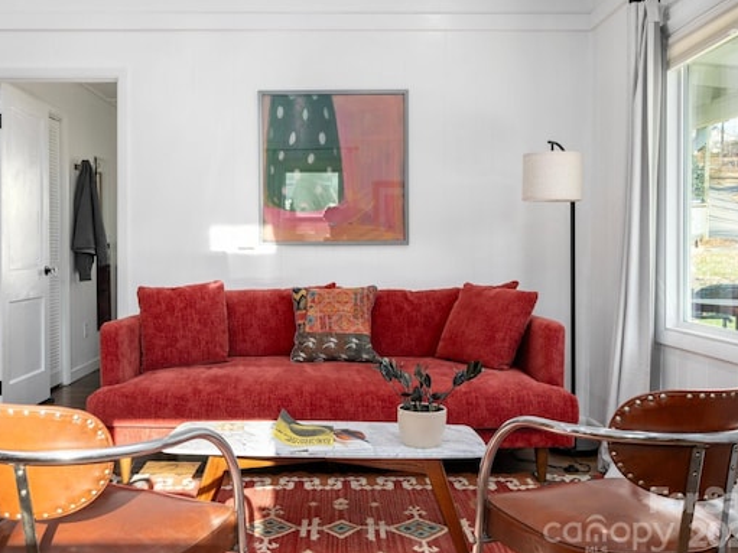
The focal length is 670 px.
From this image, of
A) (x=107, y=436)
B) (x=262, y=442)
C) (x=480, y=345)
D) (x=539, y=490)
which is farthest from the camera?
(x=480, y=345)

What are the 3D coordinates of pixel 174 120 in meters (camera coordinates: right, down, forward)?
(-1.25, -1.00, 4.23)

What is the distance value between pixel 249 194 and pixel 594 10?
2.48 meters

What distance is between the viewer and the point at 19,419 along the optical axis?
1289 mm

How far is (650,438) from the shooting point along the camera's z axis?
56.4 inches

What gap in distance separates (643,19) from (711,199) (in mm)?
997

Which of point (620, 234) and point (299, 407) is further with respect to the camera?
point (620, 234)

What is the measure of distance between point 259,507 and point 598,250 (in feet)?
8.59

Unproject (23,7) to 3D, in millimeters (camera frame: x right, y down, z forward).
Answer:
(-2202, -1714, 4152)

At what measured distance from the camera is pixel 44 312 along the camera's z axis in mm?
4916

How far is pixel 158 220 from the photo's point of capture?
4.25 metres

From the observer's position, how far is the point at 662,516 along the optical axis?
66.0 inches

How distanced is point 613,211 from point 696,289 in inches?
32.3

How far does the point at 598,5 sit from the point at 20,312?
14.2 ft

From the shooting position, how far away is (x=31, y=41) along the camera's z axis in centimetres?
417

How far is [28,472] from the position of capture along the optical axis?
4.33 ft

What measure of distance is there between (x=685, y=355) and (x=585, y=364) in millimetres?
1175

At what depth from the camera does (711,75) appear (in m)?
3.21

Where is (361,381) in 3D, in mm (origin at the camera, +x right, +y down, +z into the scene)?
(-36, 507, 3246)

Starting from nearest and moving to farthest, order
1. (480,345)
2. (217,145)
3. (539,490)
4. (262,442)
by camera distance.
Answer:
(539,490) < (262,442) < (480,345) < (217,145)

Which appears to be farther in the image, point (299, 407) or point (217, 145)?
point (217, 145)

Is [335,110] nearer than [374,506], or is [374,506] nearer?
[374,506]

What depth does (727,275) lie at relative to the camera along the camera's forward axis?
309 cm
